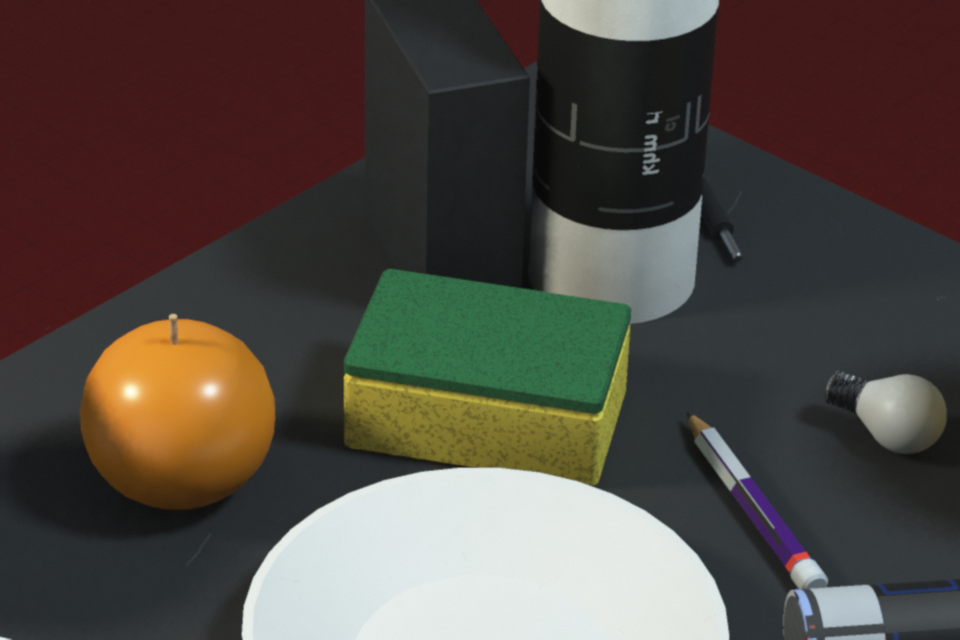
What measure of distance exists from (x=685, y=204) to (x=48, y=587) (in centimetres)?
25.9

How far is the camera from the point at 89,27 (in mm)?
2573

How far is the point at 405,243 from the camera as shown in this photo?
98.5 centimetres

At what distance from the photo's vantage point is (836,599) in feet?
2.678

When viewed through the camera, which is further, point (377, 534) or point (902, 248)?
point (902, 248)

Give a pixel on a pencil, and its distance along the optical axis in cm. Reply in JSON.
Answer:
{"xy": [757, 507], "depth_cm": 88.8}

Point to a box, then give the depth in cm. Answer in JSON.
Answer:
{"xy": [445, 140], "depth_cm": 93.6}

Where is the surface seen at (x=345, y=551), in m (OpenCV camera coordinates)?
(-0.041, 0.071, 0.857)

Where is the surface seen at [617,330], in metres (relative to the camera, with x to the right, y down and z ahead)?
(0.045, 0.003, 0.915)

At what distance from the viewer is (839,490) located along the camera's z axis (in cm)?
90.9

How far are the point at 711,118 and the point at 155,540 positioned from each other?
1.638 m

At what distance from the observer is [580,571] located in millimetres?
861

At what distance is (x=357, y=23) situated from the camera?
2.591 metres

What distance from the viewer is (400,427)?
0.908m

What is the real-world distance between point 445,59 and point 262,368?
0.425ft

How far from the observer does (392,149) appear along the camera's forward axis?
0.979 metres

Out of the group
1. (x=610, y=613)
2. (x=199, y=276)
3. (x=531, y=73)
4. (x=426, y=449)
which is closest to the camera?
(x=610, y=613)

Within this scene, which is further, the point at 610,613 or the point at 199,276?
the point at 199,276

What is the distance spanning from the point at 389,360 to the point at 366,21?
14.5cm
